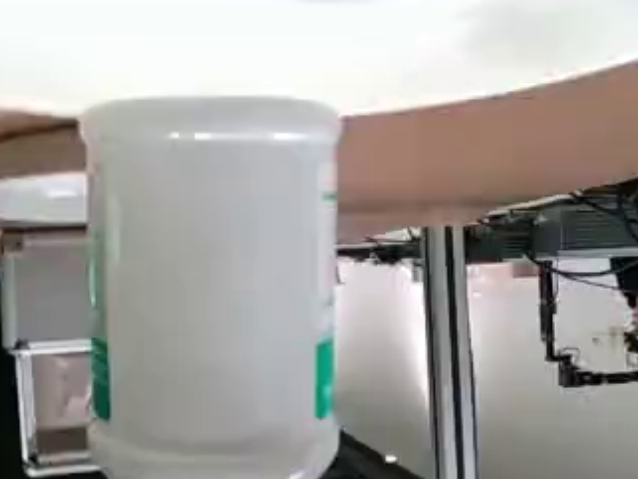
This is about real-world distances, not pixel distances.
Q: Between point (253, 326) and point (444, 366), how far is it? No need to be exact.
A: approximately 0.81 m
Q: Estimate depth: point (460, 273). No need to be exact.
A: approximately 0.92 m
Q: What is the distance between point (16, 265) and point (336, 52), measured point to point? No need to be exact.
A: approximately 0.61 m
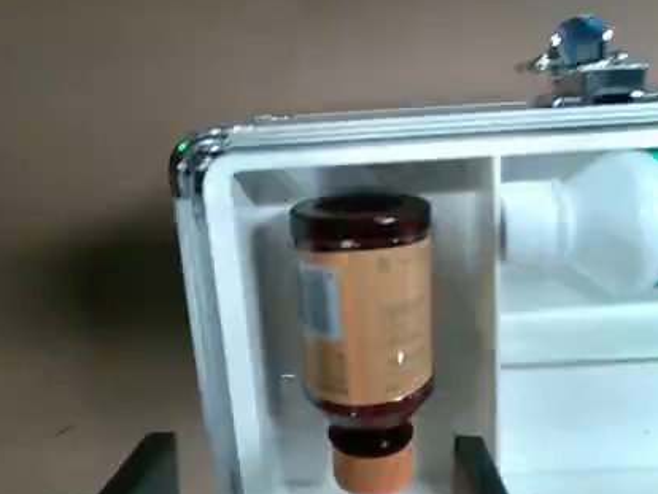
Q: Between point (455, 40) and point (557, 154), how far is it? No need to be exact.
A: approximately 0.11 m
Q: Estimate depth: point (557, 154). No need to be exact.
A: approximately 0.19 m
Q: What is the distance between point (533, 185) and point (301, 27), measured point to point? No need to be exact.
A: approximately 0.14 m
